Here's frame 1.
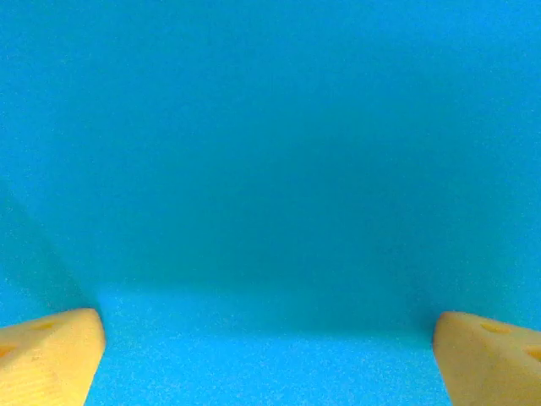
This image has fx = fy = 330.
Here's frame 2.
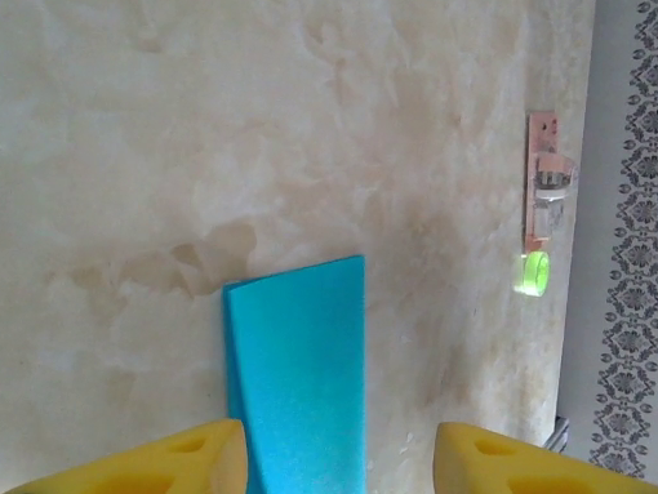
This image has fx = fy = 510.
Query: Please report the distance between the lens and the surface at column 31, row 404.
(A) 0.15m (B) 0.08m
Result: A
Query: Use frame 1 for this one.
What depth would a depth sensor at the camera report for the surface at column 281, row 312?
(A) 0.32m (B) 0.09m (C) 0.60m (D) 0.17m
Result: B
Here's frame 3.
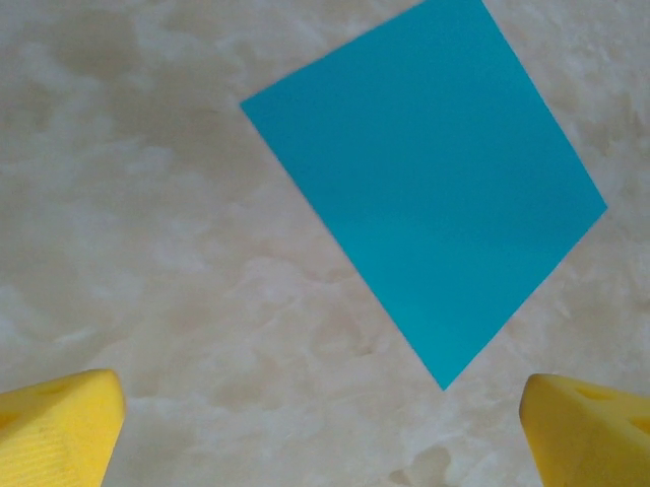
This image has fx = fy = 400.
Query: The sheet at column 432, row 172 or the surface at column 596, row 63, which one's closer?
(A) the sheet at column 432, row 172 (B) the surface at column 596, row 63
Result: A
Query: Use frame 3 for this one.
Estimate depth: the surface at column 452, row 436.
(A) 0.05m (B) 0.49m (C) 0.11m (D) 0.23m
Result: D
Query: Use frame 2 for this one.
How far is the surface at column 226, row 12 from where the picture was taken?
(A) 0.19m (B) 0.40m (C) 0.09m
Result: A
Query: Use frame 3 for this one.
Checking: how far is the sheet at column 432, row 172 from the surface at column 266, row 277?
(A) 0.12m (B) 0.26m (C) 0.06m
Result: A
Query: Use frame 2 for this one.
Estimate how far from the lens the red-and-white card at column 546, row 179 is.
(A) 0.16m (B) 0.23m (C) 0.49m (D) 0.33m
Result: C
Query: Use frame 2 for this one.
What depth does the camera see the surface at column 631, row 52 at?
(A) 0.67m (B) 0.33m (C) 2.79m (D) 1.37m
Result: A
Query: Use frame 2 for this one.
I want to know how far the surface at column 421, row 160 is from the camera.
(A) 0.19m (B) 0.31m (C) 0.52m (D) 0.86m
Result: B
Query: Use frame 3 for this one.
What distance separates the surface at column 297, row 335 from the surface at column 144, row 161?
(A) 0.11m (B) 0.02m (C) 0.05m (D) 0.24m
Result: A
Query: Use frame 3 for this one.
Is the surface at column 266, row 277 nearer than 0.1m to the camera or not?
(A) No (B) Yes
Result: A
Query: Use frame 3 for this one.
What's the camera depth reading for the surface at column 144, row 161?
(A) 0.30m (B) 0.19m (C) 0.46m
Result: B
